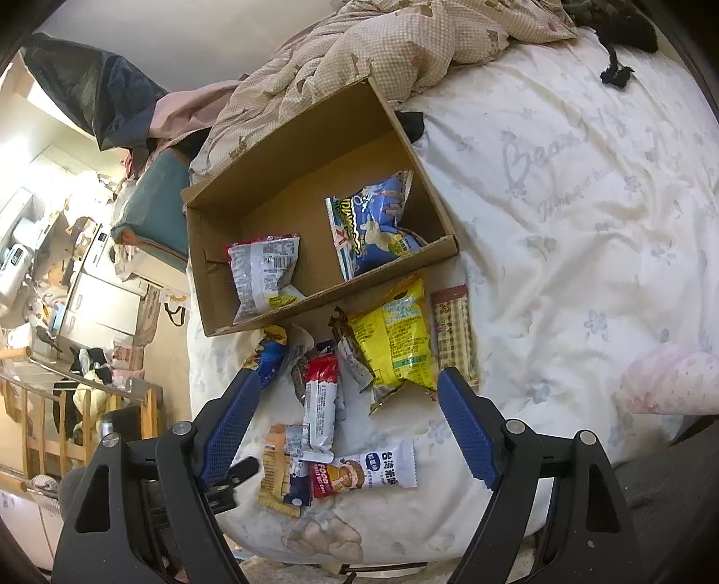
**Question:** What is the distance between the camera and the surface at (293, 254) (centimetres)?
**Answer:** approximately 32.8 cm

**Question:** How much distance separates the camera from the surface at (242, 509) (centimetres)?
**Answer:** approximately 26.1 cm

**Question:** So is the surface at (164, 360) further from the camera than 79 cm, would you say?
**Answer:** yes

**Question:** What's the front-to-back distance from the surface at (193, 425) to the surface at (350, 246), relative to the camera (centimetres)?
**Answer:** approximately 21.7 cm

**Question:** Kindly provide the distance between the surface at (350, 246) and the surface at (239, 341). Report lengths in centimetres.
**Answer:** approximately 21.3 cm

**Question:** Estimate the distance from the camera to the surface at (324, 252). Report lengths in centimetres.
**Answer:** approximately 32.5 cm

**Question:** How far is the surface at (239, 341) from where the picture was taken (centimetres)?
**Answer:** approximately 37.2 cm

